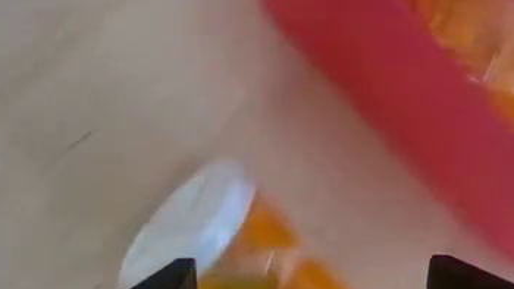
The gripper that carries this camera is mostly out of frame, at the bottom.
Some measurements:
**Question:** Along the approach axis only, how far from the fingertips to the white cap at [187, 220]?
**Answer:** About 1.4 cm.

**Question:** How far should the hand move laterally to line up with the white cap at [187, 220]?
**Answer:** Probably 3.0 cm left.

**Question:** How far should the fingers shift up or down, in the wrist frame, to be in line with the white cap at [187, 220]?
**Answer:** It's 1.0 cm up.

